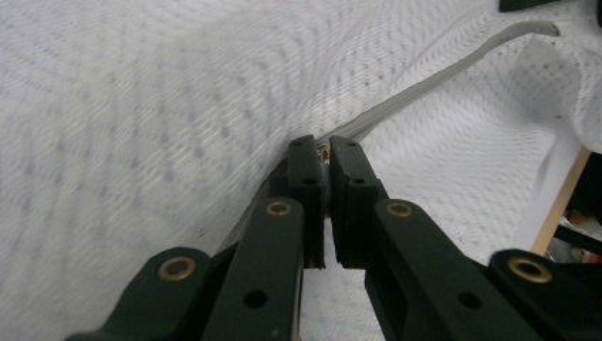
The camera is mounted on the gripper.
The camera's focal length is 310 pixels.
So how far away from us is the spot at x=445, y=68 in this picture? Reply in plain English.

Close to 171 mm.

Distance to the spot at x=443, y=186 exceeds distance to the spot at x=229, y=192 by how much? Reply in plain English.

59 mm, approximately.

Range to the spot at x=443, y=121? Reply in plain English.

I'd estimate 169 mm.

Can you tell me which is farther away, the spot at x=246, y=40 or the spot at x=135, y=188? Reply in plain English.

The spot at x=246, y=40 is further away.

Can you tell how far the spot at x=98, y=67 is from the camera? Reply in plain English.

I'd estimate 99 mm.

